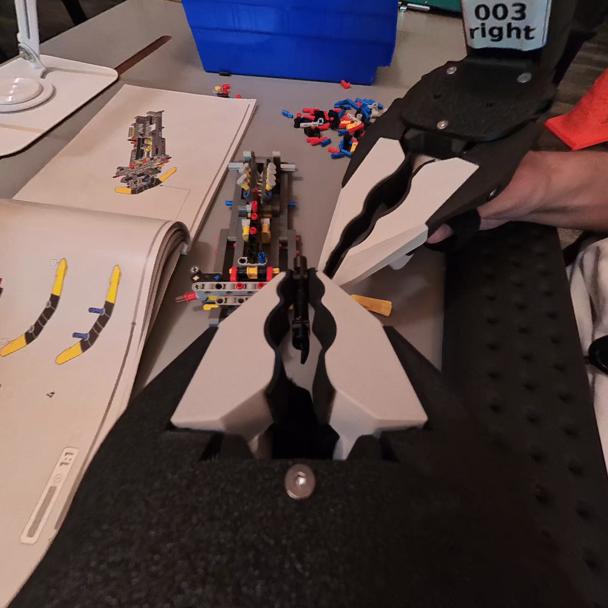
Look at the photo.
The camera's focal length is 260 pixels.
how about the spot at pixel (243, 123), is it farther than 45 cm from the camera
Answer: No
So how far away from us is the spot at pixel (349, 87) in this picture?
Answer: The spot at pixel (349, 87) has a depth from the camera of 39.4 cm.
Work out how far the spot at pixel (383, 340) is from the spot at pixel (602, 445).
Answer: The direct distance between the spot at pixel (383, 340) and the spot at pixel (602, 445) works out to 22.1 cm.
Range to the spot at pixel (18, 453)?
Answer: The spot at pixel (18, 453) has a depth from the camera of 16.0 cm.
